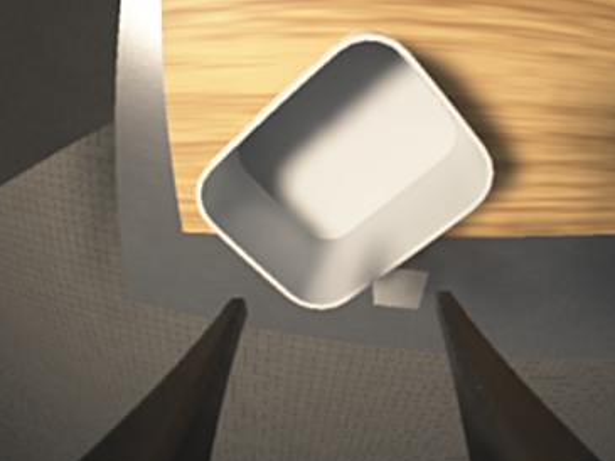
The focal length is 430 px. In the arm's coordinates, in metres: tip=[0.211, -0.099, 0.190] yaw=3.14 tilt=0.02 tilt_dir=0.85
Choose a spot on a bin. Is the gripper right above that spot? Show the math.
Bin: pixel (344, 174)
Where the gripper would land: (348, 164)
Offset right in the picture ≈ -0.003 m
Offset up in the picture ≈ -0.007 m
Picture right, in the arm's axes = (cos(yaw), sin(yaw)) = (cos(3.14), sin(3.14)) = (-1.000, 0.002)
Picture up, in the arm's axes = (-sin(yaw), cos(yaw)) = (-0.002, -1.000)
Move = offset right * picture right + offset up * picture up = -0.003 * (-1.000, 0.002) + (-0.007) * (-0.002, -1.000) = (0.003, 0.007) m
Target = tip + move = (0.211, -0.099) + (0.003, 0.007) = (0.214, -0.092) m
Length of the move = sqrt(0.003^2 + 0.007^2) = 0.008 m
Lined up (within 0.02 m)? 0.008 < 0.02, so yes
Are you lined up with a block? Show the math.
Block: pixel (403, 283)
Where the gripper would land: (348, 164)
Offset right in the picture ≈ 0.037 m
Offset up in the picture ≈ -0.083 m
Picture right, in the arm's axes = (cos(yaw), sin(yaw)) = (cos(3.14), sin(3.14)) = (-1.000, 0.002)
Picture up, in the arm's axes = (-sin(yaw), cos(yaw)) = (-0.002, -1.000)
Move = offset right * picture right + offset up * picture up = 0.037 * (-1.000, 0.002) + (-0.083) * (-0.002, -1.000) = (-0.037, 0.083) m
Target = tip + move = (0.211, -0.099) + (-0.037, 0.083) = (0.174, -0.016) m
Length of the move = sqrt((-0.037)^2 + 0.083^2) = 0.091 m
Lined up (within 0.02 m)? 0.091 >= 0.02, so no
